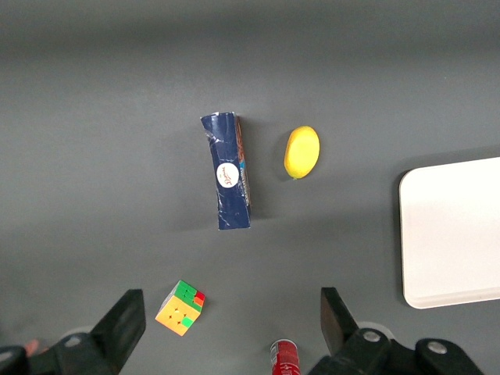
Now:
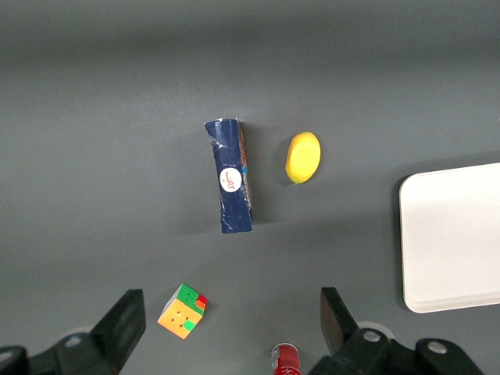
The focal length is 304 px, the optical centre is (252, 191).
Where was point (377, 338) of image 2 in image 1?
on the gripper
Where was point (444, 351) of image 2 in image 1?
on the gripper
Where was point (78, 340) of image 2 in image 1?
on the gripper
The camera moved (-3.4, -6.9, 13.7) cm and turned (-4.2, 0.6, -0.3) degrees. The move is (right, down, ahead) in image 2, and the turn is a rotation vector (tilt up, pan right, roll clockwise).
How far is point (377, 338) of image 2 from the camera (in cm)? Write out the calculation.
Match in image 1: it moves with the camera, so can't triangulate
Depth ≈ 10.1 cm
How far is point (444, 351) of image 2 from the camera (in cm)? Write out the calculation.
Match in image 1: it moves with the camera, so can't triangulate
Depth ≈ 9.1 cm
